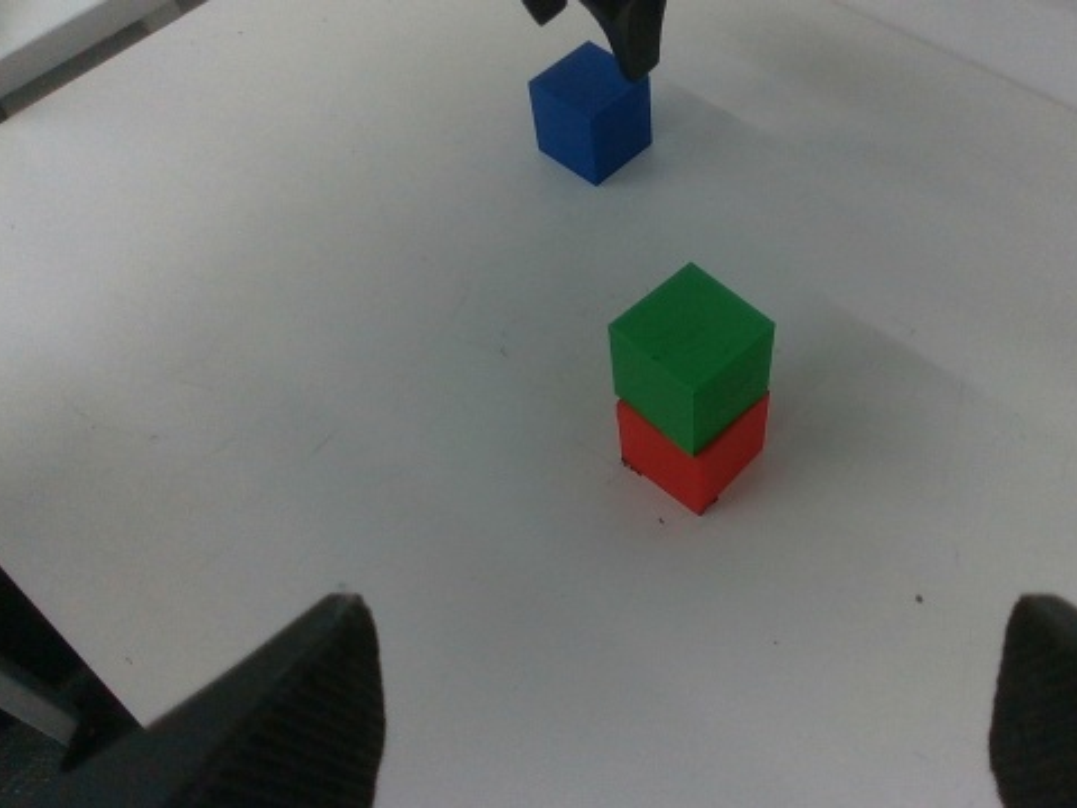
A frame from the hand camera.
The red cube @ 689,474 or the blue cube @ 591,104, which one's closer?
Answer:
red cube
I'd like the distance from the camera to the green cube @ 689,337. Report lengths in centimeters. Just the number.
Answer:
40.0
Is the green cube @ 689,337 more than 3 centimeters wide, edge to edge?
Answer:
yep
Distance from the blue cube @ 591,104 to the red cube @ 689,474 (centimeters)? Just the number.
Answer:
23.0
